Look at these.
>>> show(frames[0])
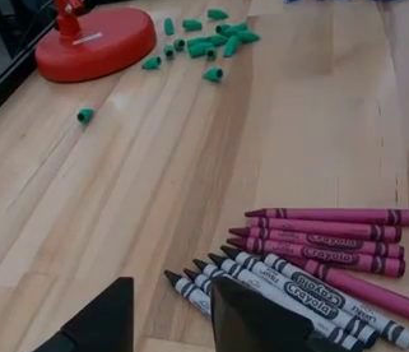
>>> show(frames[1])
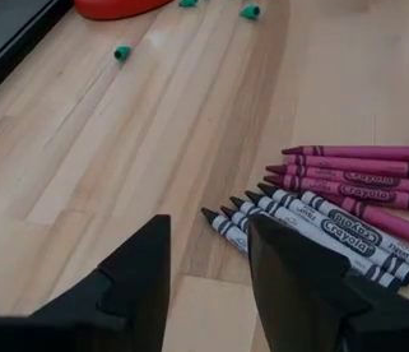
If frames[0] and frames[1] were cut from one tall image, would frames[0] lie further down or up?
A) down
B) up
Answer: B
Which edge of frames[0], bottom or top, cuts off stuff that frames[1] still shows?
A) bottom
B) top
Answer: A
